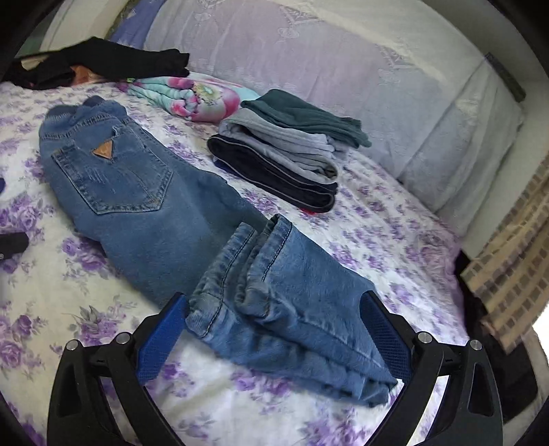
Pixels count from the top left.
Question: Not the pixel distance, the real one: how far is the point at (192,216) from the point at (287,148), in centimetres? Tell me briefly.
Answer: My estimate is 23.1cm.

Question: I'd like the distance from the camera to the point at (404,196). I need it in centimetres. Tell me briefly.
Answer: It's roughly 69.6cm from the lens.

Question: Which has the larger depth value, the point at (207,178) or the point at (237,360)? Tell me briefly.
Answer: The point at (207,178), by depth.

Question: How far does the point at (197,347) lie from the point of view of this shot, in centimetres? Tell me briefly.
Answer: I'd estimate 11.7cm.

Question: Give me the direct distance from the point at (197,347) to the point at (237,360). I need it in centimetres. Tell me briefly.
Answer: Roughly 2.8cm in a straight line.

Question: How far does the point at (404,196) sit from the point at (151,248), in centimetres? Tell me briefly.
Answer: Looks like 82.2cm.

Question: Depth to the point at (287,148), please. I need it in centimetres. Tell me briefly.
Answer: The point at (287,148) sits about 34.9cm away.

